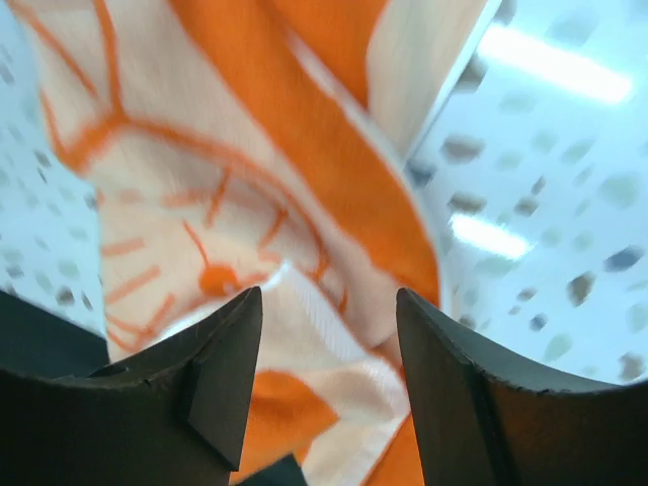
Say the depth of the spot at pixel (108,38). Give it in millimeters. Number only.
169
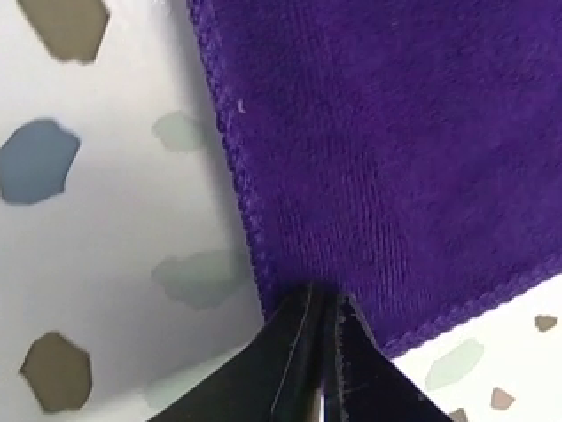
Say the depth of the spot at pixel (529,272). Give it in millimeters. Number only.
168
